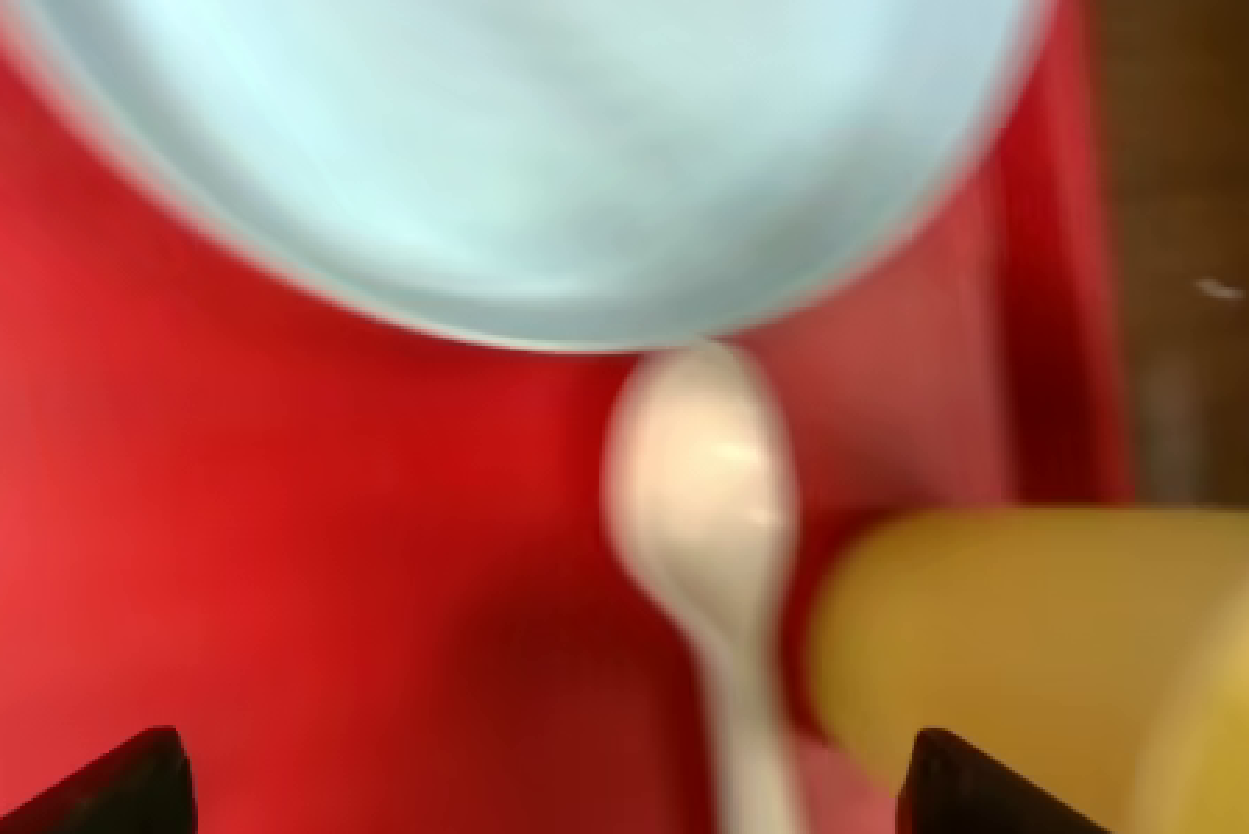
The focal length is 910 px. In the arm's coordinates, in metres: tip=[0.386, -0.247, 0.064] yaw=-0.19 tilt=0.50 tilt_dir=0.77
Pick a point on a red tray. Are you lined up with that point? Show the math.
Red tray: at (87, 495)
Going straight down, the gripper lands at: (434, 625)
Gap right in the picture ≈ -0.056 m
Gap up in the picture ≈ 0.025 m
Picture right, in the arm's axes = (cos(yaw), sin(yaw)) = (cos(-0.19), sin(-0.19)) = (0.982, -0.189)
Picture up, in the arm's axes = (-sin(yaw), cos(yaw)) = (0.189, 0.982)
Move = gap right × picture right + gap up × picture up = -0.056 × (0.982, -0.189) + 0.025 × (0.189, 0.982) = (-0.050, 0.035) m
Target = tip + move = (0.386, -0.247) + (-0.050, 0.035) = (0.336, -0.212) m
Distance to move = √((-0.050)² + 0.035²) = 0.061 m
Lined up (within 0.02 m)? 0.061 ≥ 0.02, so no
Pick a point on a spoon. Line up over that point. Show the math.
Spoon: at (701, 489)
Going straight down, the gripper lands at: (434, 625)
Gap right in the picture ≈ 0.046 m
Gap up in the picture ≈ 0.024 m
Picture right, in the arm's axes = (cos(yaw), sin(yaw)) = (cos(-0.19), sin(-0.19)) = (0.982, -0.189)
Picture up, in the arm's axes = (-sin(yaw), cos(yaw)) = (0.189, 0.982)
Move = gap right × picture right + gap up × picture up = 0.046 × (0.982, -0.189) + 0.024 × (0.189, 0.982) = (0.050, 0.015) m
Target = tip + move = (0.386, -0.247) + (0.050, 0.015) = (0.436, -0.232) m
Distance to move = √(0.050² + 0.015²) = 0.052 m
Lined up before the move (within 0.02 m)? 0.052 ≥ 0.02, so no
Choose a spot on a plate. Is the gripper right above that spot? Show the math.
Plate: at (575, 149)
Going straight down, the gripper lands at: (434, 625)
Gap right in the picture ≈ 0.024 m
Gap up in the picture ≈ 0.084 m
Picture right, in the arm's axes = (cos(yaw), sin(yaw)) = (cos(-0.19), sin(-0.19)) = (0.982, -0.189)
Picture up, in the arm's axes = (-sin(yaw), cos(yaw)) = (0.189, 0.982)
Move = gap right × picture right + gap up × picture up = 0.024 × (0.982, -0.189) + 0.084 × (0.189, 0.982) = (0.039, 0.078) m
Target = tip + move = (0.386, -0.247) + (0.039, 0.078) = (0.425, -0.169) m
Distance to move = √(0.039² + 0.078²) = 0.087 m
Lined up (within 0.02 m)? 0.087 ≥ 0.02, so no
